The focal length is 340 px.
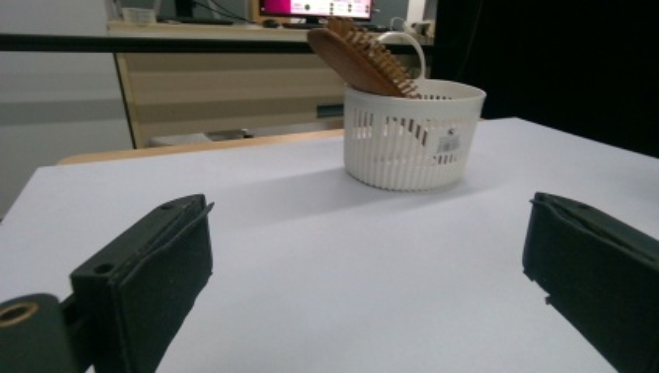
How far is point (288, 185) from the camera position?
370mm

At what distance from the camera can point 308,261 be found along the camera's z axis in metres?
0.255

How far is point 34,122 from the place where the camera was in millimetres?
1160

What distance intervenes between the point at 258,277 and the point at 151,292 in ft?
0.585

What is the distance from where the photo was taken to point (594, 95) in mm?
1242

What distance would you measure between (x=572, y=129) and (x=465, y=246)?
1.380 meters

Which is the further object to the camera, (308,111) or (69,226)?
(308,111)

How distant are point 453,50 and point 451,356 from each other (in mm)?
1514

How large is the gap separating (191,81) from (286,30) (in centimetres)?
45.4

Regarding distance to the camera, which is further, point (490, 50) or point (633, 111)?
point (490, 50)

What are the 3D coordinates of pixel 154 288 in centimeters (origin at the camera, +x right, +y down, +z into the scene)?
(-3.5, 2.0, 6.6)

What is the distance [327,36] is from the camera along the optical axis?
293mm

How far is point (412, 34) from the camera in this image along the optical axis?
1.726 m

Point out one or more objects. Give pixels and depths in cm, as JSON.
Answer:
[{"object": "basket", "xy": [414, 134], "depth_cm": 33.4}]

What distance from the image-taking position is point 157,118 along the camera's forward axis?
135.8cm

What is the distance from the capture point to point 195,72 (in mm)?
1337

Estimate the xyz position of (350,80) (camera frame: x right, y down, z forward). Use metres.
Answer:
(0.020, -0.105, 0.330)
